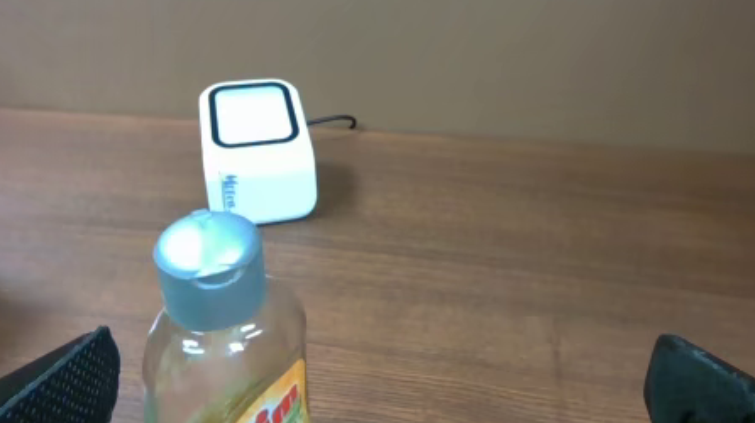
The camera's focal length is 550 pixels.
Q: If this photo were mirrored left to right, would the white scanner end up on the right half?
A: yes
Q: If this picture were rotated 90 degrees counterclockwise, which of the yellow bottle located at column 224, row 357 or the white scanner would be further left?
A: the white scanner
Q: Which half of the picture (right or left) would you mask so that the white scanner stays visible?
A: right
